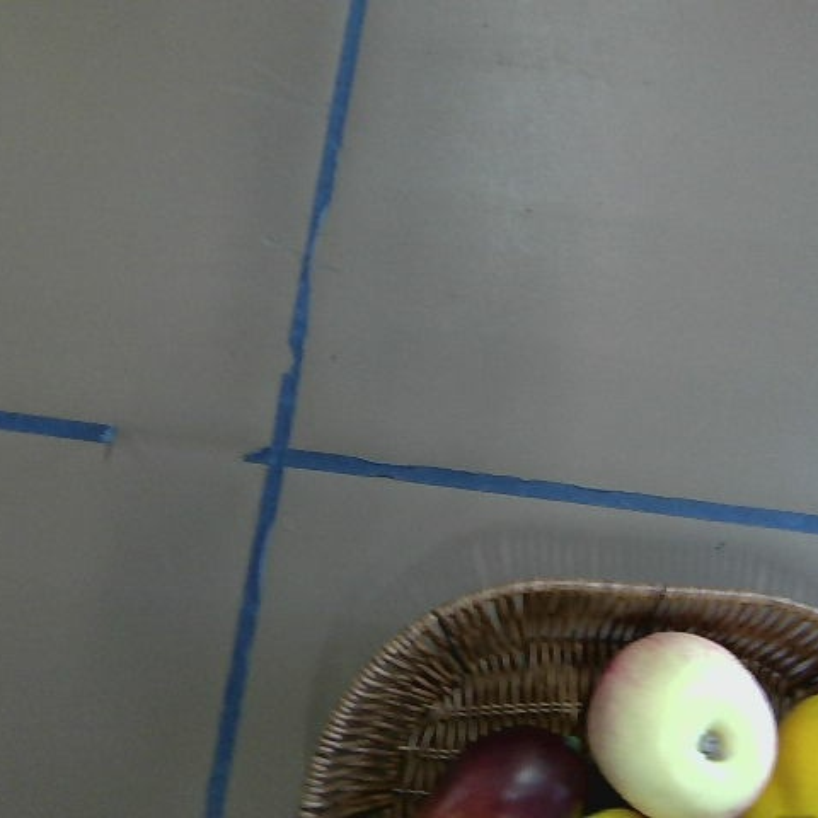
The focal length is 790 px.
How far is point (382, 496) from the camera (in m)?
0.423
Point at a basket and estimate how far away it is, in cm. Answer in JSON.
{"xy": [513, 655], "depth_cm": 40.0}
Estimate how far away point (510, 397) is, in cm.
43.3
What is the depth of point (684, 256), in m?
0.448
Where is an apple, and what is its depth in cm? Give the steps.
Location: (680, 716)
Endpoints: (587, 725), (774, 725)
Apparent span = 774 - 587 = 187 px
Real span ≈ 8.1 cm
Depth = focal length · real span / apparent span = 790 · 8.1 / 187 = 34.2 cm
